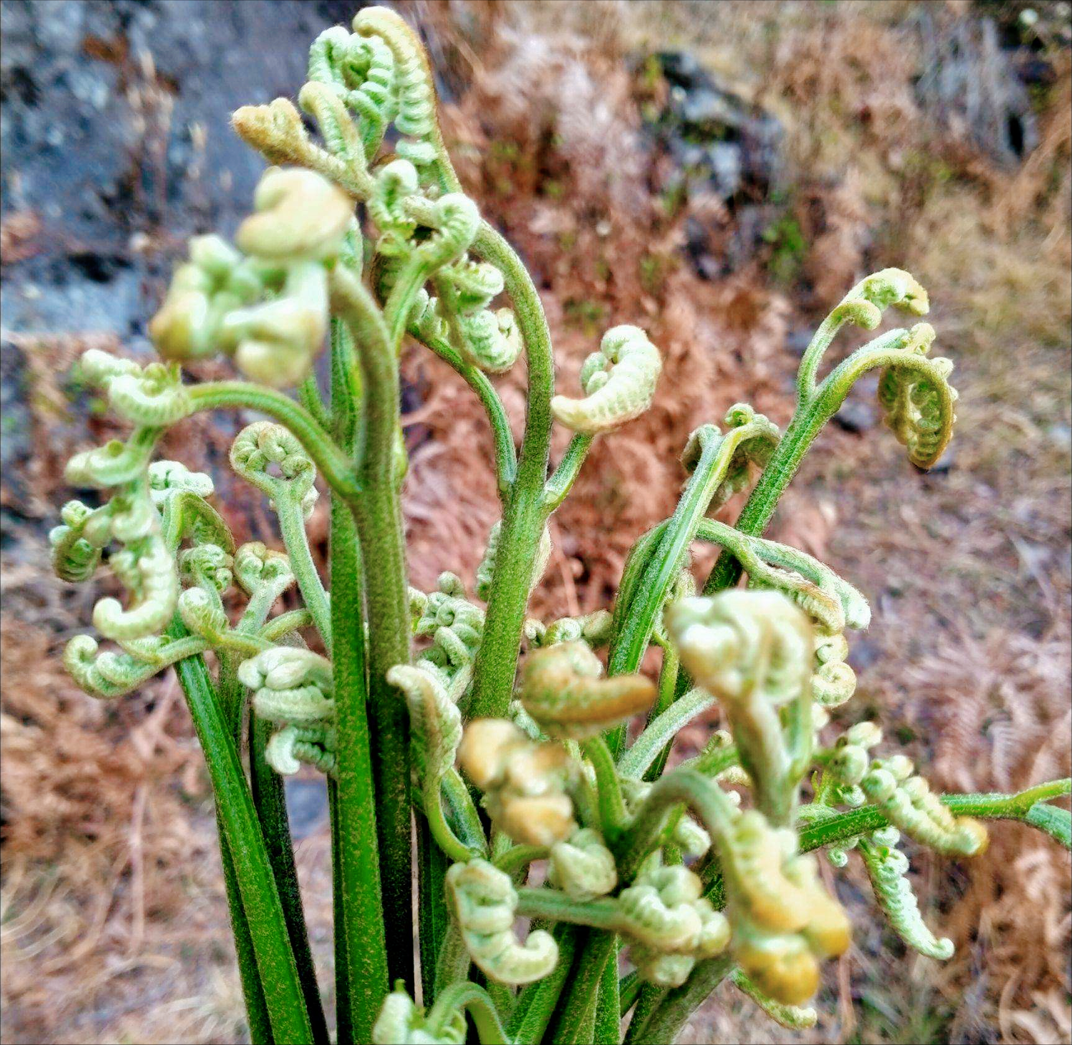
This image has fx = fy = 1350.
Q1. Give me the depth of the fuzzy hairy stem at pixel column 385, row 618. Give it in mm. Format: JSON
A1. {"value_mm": 299}

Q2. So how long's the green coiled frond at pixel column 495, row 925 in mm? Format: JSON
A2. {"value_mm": 28}

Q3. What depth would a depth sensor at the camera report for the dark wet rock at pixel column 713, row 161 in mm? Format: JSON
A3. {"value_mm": 1323}

